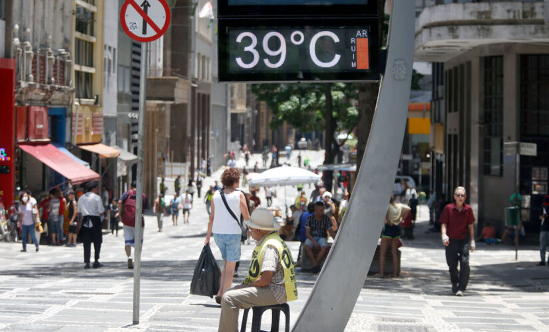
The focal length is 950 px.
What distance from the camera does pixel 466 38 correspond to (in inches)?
1062

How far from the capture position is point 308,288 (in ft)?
42.5

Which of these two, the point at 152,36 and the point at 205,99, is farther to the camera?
the point at 205,99

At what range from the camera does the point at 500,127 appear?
29.3 meters

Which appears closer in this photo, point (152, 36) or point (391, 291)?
point (152, 36)

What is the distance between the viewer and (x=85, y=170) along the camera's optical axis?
31.7 meters

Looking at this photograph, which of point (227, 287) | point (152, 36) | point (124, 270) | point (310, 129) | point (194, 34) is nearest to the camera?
point (152, 36)

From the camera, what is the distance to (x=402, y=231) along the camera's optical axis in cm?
3105

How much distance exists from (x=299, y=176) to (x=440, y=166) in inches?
625

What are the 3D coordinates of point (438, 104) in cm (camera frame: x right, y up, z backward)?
(720, 270, -4144)

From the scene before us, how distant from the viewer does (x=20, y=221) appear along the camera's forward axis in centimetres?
2367

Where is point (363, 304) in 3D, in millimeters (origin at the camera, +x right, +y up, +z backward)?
(1097, -1707, -11641)

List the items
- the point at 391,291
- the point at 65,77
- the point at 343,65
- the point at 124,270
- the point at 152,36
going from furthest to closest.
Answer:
the point at 65,77 > the point at 124,270 > the point at 391,291 > the point at 152,36 > the point at 343,65

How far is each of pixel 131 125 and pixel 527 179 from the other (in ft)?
74.4

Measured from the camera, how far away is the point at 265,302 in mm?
7504

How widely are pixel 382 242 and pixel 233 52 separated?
8.67 metres

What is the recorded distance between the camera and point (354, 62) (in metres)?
7.75

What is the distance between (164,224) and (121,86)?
6961 millimetres

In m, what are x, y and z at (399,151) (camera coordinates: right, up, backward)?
(1.09, 0.13, -8.28)

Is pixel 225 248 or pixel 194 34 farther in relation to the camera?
pixel 194 34

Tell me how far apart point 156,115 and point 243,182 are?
12.2 meters

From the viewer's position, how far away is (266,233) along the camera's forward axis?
7738 mm

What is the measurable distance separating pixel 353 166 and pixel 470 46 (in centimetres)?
825
